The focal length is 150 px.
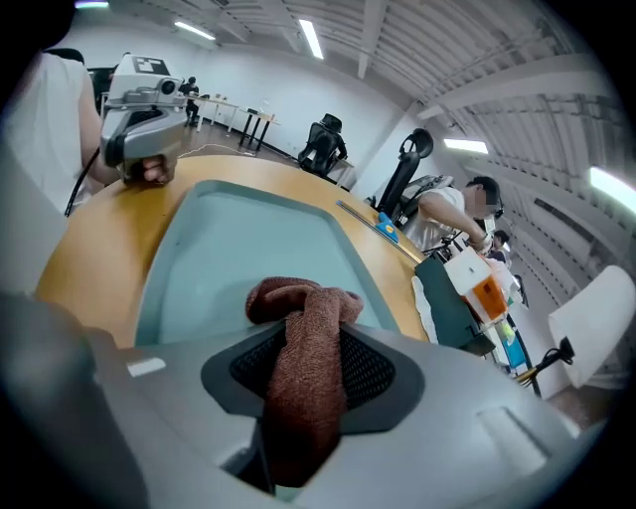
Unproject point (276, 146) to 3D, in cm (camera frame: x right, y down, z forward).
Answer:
(-98.8, -257.8, 331.0)

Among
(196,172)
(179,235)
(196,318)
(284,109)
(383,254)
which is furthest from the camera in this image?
(284,109)

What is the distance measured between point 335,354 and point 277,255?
124 millimetres

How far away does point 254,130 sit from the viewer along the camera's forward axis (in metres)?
2.834

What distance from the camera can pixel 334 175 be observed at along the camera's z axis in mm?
3487

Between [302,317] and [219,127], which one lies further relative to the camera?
[219,127]

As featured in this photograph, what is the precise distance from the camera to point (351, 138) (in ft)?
9.957

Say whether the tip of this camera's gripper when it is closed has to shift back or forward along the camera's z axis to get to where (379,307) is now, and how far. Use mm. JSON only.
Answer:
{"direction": "forward", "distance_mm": 76}

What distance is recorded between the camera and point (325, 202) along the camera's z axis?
0.376m

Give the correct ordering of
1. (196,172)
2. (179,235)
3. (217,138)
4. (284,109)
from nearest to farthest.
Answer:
(179,235) < (196,172) < (217,138) < (284,109)

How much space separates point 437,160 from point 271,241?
468.0 cm

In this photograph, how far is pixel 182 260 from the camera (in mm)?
108

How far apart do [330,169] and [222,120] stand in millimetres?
3634

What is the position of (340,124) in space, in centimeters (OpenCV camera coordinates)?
(35.3, -177.6, 177.9)

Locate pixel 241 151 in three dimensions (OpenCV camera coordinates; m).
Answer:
(-1.463, -1.919, 2.492)

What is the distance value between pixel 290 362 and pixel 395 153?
13.869 feet

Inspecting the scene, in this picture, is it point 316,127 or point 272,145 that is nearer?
point 316,127

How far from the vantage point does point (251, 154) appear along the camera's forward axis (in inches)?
102.13

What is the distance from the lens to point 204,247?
0.129 meters

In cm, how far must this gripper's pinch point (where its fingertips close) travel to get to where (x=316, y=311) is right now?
1.8

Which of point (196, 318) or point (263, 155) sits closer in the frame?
point (196, 318)

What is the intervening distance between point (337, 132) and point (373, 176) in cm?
191.2

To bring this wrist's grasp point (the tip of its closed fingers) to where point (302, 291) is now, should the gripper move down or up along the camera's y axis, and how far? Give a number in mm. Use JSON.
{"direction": "up", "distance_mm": 20}

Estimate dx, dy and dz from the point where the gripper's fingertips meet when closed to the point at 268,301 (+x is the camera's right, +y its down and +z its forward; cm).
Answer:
(-3.2, -0.9, 0.9)

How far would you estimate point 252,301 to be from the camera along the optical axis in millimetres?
115

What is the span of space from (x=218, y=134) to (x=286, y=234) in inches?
166.78

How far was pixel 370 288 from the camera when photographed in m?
0.200
